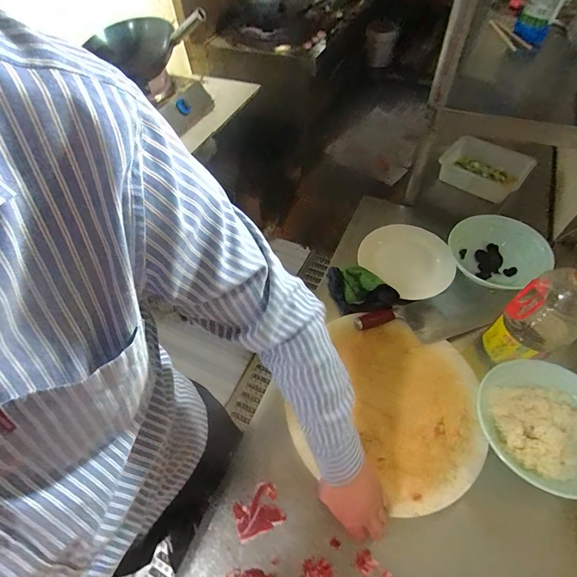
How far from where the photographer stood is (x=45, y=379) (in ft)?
0.69

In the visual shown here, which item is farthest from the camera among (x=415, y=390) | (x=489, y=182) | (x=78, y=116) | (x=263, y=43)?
(x=263, y=43)

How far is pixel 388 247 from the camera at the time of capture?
89.0cm

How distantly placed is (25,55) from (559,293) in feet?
2.35

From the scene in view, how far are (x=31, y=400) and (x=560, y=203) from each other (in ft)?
4.25

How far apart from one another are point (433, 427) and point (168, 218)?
62.0 centimetres

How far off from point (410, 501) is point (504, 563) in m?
0.20

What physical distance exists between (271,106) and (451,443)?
1.76 metres

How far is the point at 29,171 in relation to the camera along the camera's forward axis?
173 mm

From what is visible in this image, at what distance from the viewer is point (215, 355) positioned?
5.117 ft

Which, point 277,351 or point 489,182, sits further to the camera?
point 489,182

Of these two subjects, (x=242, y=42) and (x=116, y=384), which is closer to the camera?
(x=116, y=384)

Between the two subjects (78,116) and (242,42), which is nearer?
(78,116)

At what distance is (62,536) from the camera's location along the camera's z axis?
0.884 ft

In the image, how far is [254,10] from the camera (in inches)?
65.33

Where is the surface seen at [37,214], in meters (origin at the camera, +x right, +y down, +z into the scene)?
(-0.140, -0.042, 0.182)

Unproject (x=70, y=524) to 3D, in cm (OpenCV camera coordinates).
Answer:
(-18.3, 19.9, 27.4)

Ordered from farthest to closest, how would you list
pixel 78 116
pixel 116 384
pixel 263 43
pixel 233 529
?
pixel 263 43 → pixel 233 529 → pixel 116 384 → pixel 78 116

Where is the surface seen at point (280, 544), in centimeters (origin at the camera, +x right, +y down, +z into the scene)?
(-1.4, 43.8, 55.6)

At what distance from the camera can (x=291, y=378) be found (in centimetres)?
40.2

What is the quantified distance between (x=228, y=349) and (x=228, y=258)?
133.5cm

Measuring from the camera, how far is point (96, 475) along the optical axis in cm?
29.4

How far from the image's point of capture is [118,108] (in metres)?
0.19
